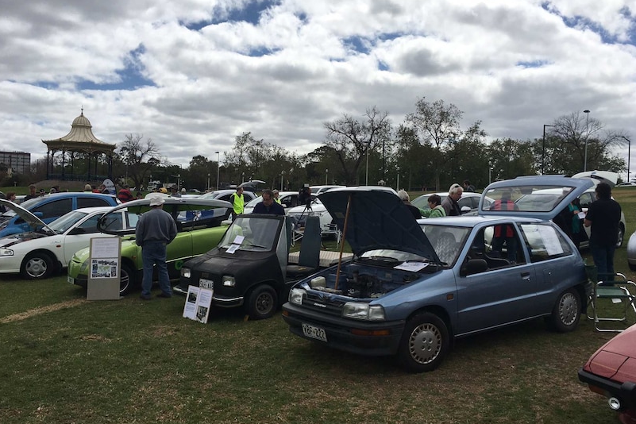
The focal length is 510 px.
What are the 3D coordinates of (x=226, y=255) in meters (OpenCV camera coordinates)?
(-1.37, 0.65, 7.67)

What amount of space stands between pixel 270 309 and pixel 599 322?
4.43 meters

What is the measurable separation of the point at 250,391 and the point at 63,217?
29.8 feet

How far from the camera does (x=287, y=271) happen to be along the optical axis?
25.0 feet

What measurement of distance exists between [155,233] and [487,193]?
7.53 m

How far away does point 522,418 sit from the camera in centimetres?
408

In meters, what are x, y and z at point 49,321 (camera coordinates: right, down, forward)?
(-3.85, 1.57, 7.28)

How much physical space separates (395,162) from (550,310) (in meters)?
58.6

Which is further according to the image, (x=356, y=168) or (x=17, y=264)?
(x=356, y=168)

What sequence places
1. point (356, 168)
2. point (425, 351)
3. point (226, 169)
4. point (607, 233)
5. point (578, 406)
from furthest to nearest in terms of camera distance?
point (226, 169)
point (356, 168)
point (607, 233)
point (425, 351)
point (578, 406)

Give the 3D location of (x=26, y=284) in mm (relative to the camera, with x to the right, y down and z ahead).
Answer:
(-5824, 1452, 10143)

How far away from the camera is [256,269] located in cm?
714

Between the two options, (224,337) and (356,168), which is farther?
(356,168)

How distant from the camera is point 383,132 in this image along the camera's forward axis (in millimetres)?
58086

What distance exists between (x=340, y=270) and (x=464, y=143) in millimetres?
49543

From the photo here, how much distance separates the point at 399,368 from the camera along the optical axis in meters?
5.16

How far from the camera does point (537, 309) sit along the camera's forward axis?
5951 mm

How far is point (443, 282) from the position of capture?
5.18 metres

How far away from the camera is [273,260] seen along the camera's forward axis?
7.33 metres

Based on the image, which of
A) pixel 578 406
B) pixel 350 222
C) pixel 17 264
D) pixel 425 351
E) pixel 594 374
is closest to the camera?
pixel 594 374

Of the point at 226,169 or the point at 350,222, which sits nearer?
the point at 350,222

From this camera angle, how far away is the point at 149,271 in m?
8.57

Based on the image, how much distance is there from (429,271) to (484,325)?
2.91ft
